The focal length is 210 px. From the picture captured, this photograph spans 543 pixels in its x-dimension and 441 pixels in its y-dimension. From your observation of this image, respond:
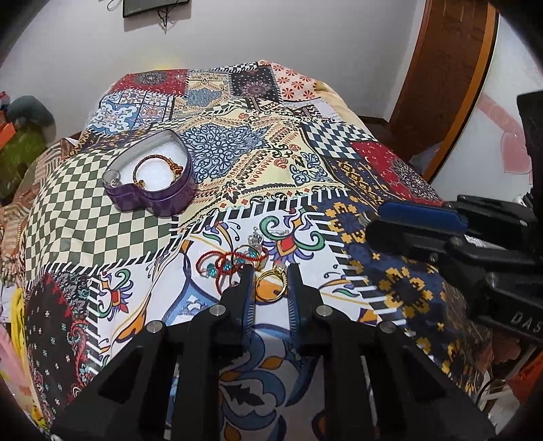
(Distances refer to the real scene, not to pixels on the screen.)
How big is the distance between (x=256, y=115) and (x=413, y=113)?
1.896m

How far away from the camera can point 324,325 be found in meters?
0.069

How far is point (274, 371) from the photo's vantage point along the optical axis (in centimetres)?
8.2

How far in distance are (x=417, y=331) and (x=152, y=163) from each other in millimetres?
264

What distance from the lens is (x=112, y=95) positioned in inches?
13.70

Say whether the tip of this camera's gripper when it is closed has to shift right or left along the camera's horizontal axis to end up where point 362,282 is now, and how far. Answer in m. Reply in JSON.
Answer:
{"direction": "right", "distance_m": 0.058}

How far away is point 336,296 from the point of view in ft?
0.377

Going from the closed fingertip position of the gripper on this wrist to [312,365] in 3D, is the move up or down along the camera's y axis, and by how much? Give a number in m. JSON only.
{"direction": "down", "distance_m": 0.038}

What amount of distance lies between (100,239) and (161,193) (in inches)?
3.33

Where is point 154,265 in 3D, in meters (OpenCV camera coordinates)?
(-0.090, 0.036, 0.140)

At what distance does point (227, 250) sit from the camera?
133 millimetres

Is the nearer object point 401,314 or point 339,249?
point 401,314

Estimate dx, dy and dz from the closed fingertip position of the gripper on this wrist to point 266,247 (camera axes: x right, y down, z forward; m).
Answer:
(-0.004, -0.015, 0.009)

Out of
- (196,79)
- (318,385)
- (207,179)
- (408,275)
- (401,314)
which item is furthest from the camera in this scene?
(196,79)

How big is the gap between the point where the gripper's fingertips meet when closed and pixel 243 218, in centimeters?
4.6

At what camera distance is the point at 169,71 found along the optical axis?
0.507 meters

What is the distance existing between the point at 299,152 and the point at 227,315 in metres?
0.188

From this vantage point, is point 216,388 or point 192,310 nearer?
point 216,388

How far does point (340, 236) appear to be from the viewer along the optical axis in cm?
14.9

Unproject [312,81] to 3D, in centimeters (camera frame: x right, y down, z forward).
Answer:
(13.2, -45.3, 57.5)

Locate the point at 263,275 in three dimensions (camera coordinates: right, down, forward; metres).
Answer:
(-0.005, 0.035, 0.125)

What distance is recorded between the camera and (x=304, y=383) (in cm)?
7.6

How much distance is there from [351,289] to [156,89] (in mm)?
637

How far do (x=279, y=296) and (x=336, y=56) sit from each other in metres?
1.749

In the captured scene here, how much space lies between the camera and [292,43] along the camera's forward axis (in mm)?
1049

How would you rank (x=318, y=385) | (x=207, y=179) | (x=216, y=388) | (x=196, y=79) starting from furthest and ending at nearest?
(x=196, y=79)
(x=207, y=179)
(x=318, y=385)
(x=216, y=388)

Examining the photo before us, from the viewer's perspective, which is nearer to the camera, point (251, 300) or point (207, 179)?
point (251, 300)
